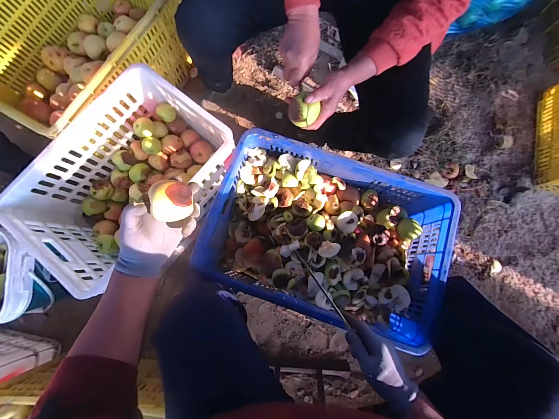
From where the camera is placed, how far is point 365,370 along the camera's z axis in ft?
1.41

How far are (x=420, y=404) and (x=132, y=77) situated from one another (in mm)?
945

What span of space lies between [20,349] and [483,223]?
157.0 centimetres

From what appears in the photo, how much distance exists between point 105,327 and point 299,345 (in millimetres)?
626

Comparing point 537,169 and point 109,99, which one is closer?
point 109,99

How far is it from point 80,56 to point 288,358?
48.40 inches

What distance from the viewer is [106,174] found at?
0.84m

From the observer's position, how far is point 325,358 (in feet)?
2.72

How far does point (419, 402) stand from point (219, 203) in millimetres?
560

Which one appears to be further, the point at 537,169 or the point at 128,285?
the point at 537,169

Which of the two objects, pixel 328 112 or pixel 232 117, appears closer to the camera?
pixel 328 112

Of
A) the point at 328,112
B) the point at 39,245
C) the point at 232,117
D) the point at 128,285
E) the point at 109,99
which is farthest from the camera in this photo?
the point at 232,117

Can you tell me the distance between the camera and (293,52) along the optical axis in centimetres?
49.7

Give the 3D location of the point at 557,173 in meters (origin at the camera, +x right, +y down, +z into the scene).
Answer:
(0.972, -0.125, 0.899)

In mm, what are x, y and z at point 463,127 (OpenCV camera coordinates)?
(717, -318, 999)

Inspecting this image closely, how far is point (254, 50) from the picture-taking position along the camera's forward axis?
40.46 inches

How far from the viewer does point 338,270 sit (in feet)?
2.37

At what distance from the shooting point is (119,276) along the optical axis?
39.8 centimetres

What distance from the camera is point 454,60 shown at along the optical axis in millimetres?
1058

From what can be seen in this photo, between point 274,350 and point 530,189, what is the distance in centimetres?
107.0

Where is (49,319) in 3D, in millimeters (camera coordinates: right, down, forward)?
(-812, 388, 906)

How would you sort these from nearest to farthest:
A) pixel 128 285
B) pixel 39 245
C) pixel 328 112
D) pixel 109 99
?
pixel 128 285 < pixel 328 112 < pixel 39 245 < pixel 109 99

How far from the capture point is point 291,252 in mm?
735
